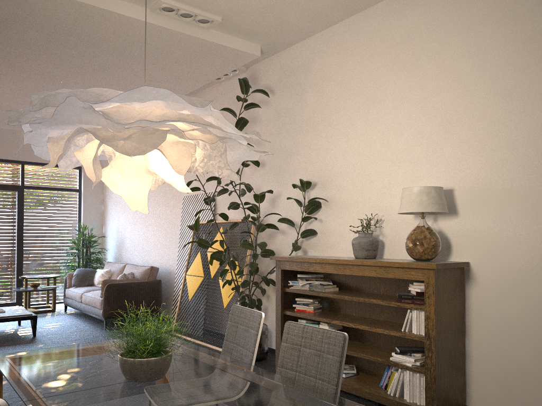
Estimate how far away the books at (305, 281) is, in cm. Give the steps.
Edges: (288, 282), (322, 280)
Real span ≈ 33.9 cm
Span in the image = √((322 − 288)² + (282 − 280)²) = 34 px
Focal length ≈ 470 px
Depth = focal length × real span ÷ span in the image = 470 × 33.9 ÷ 34 = 468.6 cm
